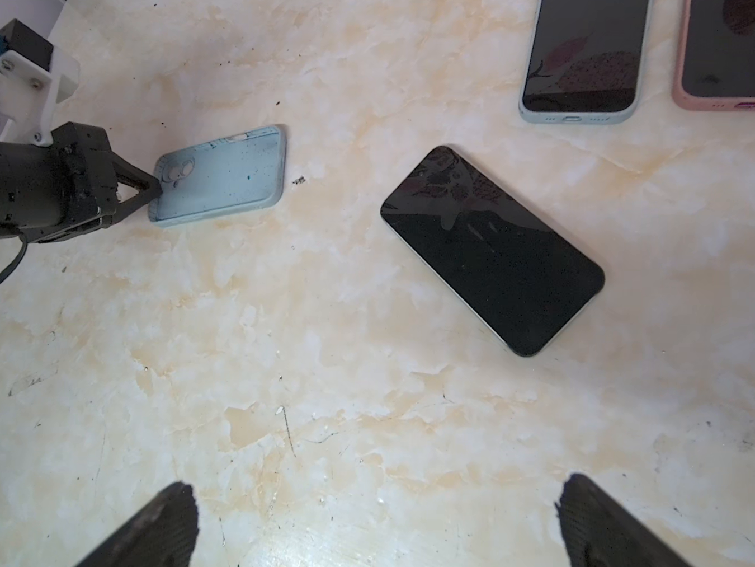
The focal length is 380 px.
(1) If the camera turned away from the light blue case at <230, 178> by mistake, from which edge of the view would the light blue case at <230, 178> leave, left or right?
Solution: left
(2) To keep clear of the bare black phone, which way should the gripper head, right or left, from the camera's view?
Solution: left
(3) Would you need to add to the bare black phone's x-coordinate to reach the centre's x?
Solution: no
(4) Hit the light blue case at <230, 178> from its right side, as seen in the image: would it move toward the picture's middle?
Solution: no
